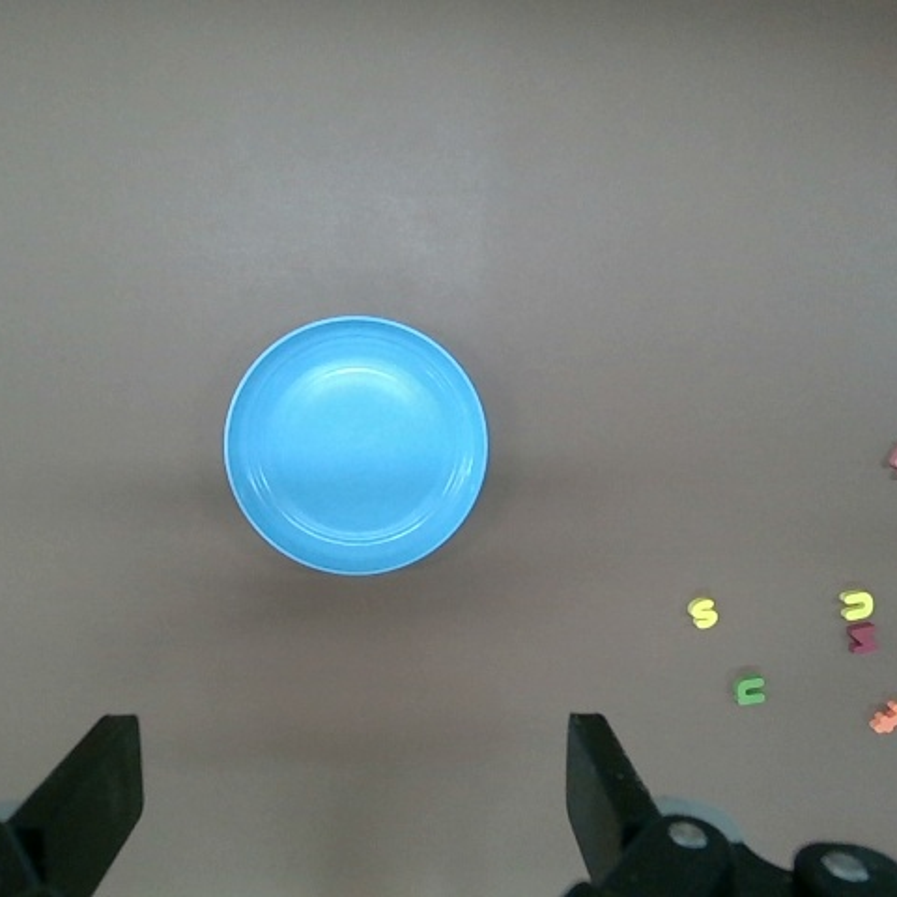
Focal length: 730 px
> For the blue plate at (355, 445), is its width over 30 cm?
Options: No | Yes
No
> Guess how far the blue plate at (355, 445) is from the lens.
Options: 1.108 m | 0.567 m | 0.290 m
0.567 m
